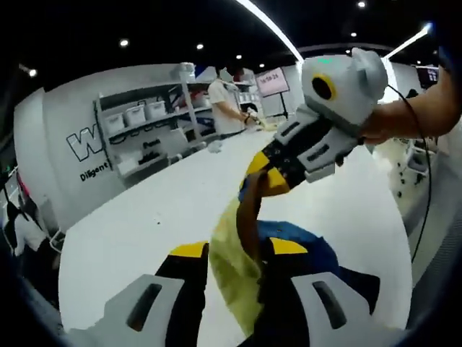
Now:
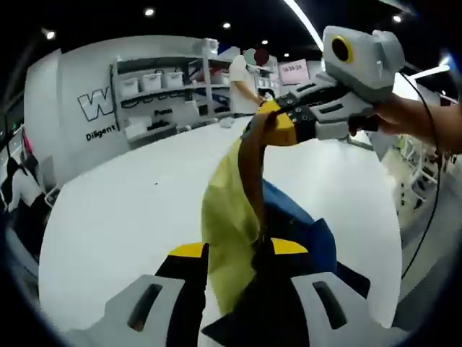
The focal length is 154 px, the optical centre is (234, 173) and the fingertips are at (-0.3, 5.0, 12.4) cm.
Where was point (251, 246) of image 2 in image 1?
[255, 282]
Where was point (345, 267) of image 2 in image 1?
[348, 270]
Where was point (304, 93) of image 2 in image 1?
[289, 137]
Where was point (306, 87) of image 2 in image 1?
[290, 129]
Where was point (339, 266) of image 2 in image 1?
[341, 270]
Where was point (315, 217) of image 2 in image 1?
[316, 232]
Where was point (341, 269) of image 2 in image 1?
[344, 272]
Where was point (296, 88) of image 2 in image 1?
[280, 132]
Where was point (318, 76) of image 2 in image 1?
[299, 110]
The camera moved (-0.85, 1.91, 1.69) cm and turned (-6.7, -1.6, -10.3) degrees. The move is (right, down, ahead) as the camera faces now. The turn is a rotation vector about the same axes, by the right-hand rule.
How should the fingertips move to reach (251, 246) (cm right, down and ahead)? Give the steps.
In image 1: (255, 282)
Lens distortion: too large to triangulate
Estimated depth ≈ 10.6 cm
Right of the camera ≈ 1.3 cm
Down from the camera ≈ 5.5 cm
Offset = (right, down, depth) − fingertips = (1.3, 5.5, 10.6) − (-0.3, 5.0, 12.4) = (1.6, 0.5, -1.8) cm
Between the fingers? yes
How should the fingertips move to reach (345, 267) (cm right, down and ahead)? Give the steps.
In image 1: (348, 270)
Lens distortion: too large to triangulate
Estimated depth ≈ 13.1 cm
Right of the camera ≈ 14.5 cm
Down from the camera ≈ 12.3 cm
Offset = (right, down, depth) − fingertips = (14.5, 12.3, 13.1) − (-0.3, 5.0, 12.4) = (14.8, 7.3, 0.7) cm
Between the fingers? no
